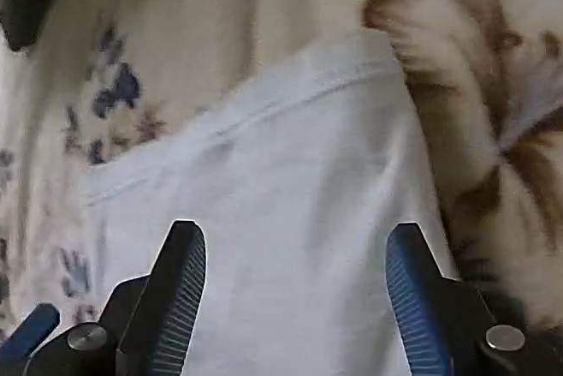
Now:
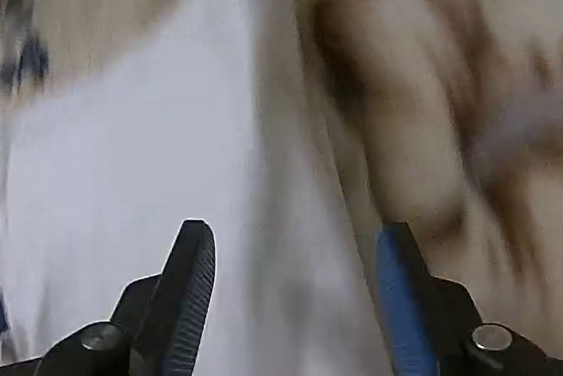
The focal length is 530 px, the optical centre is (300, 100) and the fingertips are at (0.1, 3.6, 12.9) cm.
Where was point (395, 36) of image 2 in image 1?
[431, 33]
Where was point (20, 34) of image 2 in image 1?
[112, 69]
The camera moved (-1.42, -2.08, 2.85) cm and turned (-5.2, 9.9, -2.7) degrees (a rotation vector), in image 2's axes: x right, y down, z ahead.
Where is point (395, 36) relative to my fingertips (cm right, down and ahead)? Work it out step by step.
Same point in image 1: (431, 33)
Lens distortion: small
Without the rotation = (431, 33) rotated by (5.2, -9.9, 2.7) degrees = (342, -10)
Parallax in x = 342 - 395 = -53 px
Pixels from centre = 342 - 300 = 42 px
Depth = (focal length * move right - pixels from centre * move ahead) / parallax = (530 * (-1.42) - 42 * 2.85) / (-53) = (-752.6 - 119.7) / (-53) = -872.3 / (-53) = 16.5 cm
Right of the camera = (x - centre x) * depth / focal length = (395 - 300) * 16.5 / 530 = 3.0 cm
Down from the camera = (y - centre y) * depth / focal length = (36 - 100) * 16.5 / 530 = -2.0 cm
Offset = (right, down, depth) - fingertips = (3.0, -2.0, 16.5) - (0.1, 3.6, 12.9) = (2.9, -5.6, 3.6) cm
Between the fingers? no
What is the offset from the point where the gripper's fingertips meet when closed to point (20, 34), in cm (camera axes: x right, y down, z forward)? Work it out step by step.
Same point in image 1: (112, 69)
Lens distortion: too large to triangulate
Depth by eye ~ 28.7 cm
Right of the camera ~ -17.0 cm
Down from the camera ~ -4.0 cm
Offset = (right, down, depth) - fingertips = (-17.0, -4.0, 28.7) - (0.1, 3.6, 12.9) = (-17.1, -7.6, 15.8) cm
Between the fingers? no
